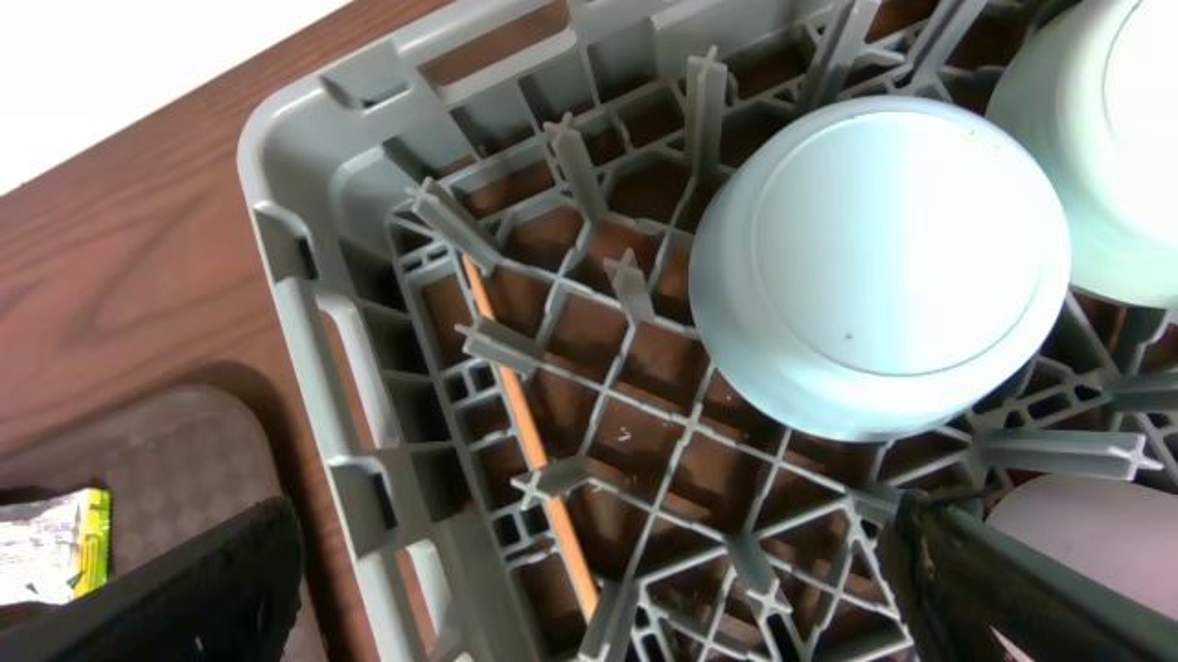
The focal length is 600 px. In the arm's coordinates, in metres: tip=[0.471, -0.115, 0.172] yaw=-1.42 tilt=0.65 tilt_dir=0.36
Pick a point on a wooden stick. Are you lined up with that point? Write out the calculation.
Wooden stick: pixel (518, 401)
Where the gripper would land if lowered vertically: (649, 486)
Offset right in the picture ≈ -0.054 m
Offset up in the picture ≈ 0.037 m
Picture right, in the arm's axes = (cos(yaw), sin(yaw)) = (cos(-1.42), sin(-1.42)) = (0.150, -0.989)
Picture up, in the arm's axes = (-sin(yaw), cos(yaw)) = (0.989, 0.150)
Move = offset right × picture right + offset up × picture up = -0.054 × (0.150, -0.989) + 0.037 × (0.989, 0.150) = (0.028, 0.059) m
Goal = tip + move = (0.471, -0.115) + (0.028, 0.059) = (0.499, -0.056) m
Length of the move = √(0.028² + 0.059²) = 0.065 m
Lined up (within 0.02 m)? 0.065 ≥ 0.02, so no
